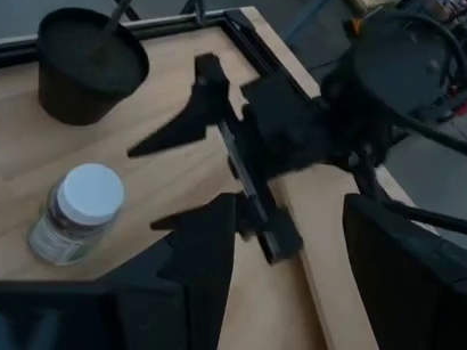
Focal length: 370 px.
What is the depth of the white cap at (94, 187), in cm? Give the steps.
Real size ~ 5.2 cm
Opposite edges: (72, 219), (109, 168)
Apparent size = sqrt((109 - 72)**2 + (219 - 168)**2) = 63 px
Depth = focal length * real size / apparent size = 370 * 5.2 / 63 = 30.5 cm
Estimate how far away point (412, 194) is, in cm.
284.1
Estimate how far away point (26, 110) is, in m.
0.425
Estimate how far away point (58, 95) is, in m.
0.402
